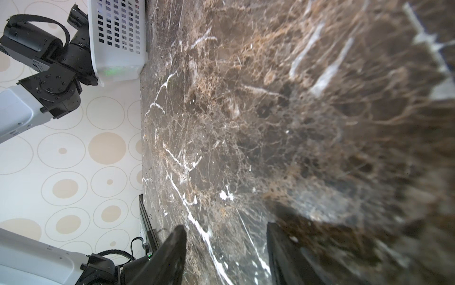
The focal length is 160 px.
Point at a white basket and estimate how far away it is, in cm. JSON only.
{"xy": [116, 17], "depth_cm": 33.7}
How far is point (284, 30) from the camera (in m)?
0.087
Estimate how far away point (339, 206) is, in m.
0.068
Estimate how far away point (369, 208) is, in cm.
6.0
